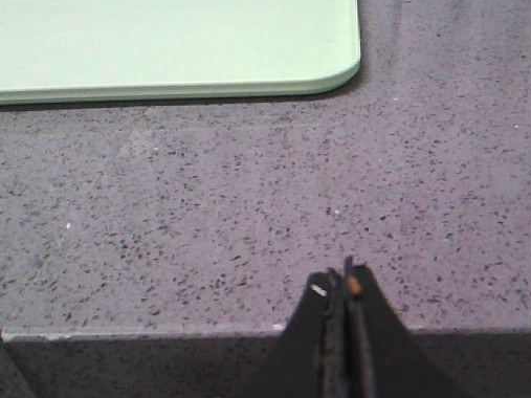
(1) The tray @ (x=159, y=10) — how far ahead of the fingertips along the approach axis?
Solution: 0.365 metres
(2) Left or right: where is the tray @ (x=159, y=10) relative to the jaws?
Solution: left
